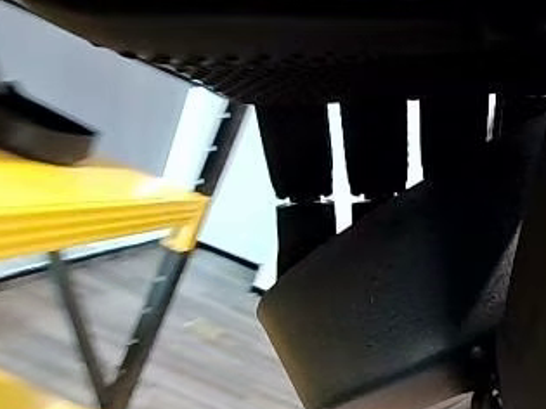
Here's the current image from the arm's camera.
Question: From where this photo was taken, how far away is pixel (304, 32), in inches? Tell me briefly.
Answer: Seen from the camera, pixel (304, 32) lies at a depth of 2.4 inches.

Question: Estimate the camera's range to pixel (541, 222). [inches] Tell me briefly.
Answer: Pixel (541, 222) appears at a camera distance of 2.5 inches.

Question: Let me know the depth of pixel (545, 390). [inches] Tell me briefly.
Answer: Pixel (545, 390) lies at roughly 2.6 inches from the camera.

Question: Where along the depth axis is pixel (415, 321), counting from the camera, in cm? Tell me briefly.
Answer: From the lens, pixel (415, 321) is about 9.4 centimetres away.

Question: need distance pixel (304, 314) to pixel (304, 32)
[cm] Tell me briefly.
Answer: The straight-line distance between pixel (304, 314) and pixel (304, 32) is 6.2 centimetres.

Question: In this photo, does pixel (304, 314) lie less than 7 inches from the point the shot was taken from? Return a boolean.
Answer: true

